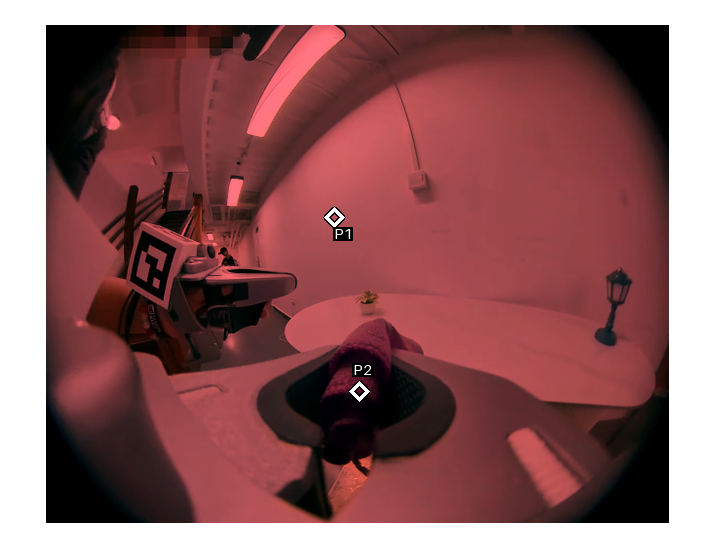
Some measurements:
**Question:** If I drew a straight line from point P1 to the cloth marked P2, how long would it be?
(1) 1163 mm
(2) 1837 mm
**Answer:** 1

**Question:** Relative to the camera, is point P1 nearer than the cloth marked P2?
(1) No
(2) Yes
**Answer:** 1

